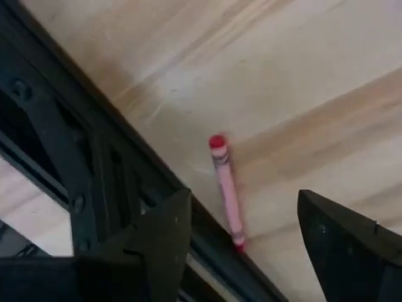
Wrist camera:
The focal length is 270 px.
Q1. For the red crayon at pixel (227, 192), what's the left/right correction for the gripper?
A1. left 0.7cm

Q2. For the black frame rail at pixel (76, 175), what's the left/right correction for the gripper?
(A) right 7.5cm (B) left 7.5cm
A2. (B) left 7.5cm

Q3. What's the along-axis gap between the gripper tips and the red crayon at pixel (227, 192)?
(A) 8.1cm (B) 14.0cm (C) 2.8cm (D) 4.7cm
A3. (D) 4.7cm

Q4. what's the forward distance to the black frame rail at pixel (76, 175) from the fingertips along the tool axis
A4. 1.4cm

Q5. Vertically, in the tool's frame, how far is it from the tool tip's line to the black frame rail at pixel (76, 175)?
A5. up 0.5cm

